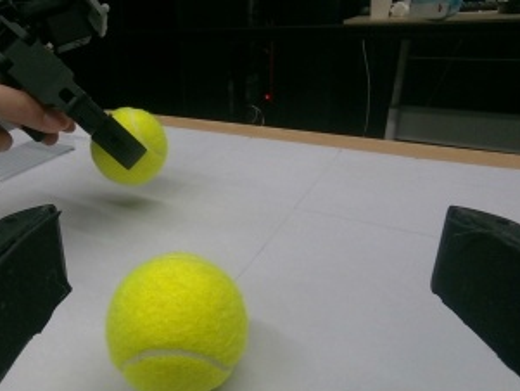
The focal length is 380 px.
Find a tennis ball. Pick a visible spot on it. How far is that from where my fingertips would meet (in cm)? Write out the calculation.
Where the fingertips would meet: pixel (246, 229), depth ≈ 11.2 cm
Tennis ball: pixel (175, 319), depth ≈ 14.9 cm
Ahead = object depth − fingertip depth = 14.9 − 11.2 = 3.7 cm
Right of the fingertips ≈ -2.5 cm
Down from the fingertips ≈ 3.8 cm
Total distance = √(ahead² + right² + down²) = √(3.7² + (-2.5)² + 3.8²) = 5.9 cm
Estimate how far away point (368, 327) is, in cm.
21.1
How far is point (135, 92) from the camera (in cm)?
135.0
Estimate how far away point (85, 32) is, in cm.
28.9
